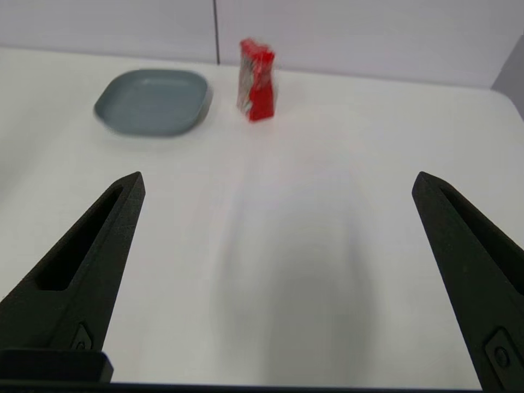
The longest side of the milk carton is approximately nine centimetres.
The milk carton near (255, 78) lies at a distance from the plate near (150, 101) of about sixteen centimetres.
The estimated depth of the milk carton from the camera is forty centimetres.
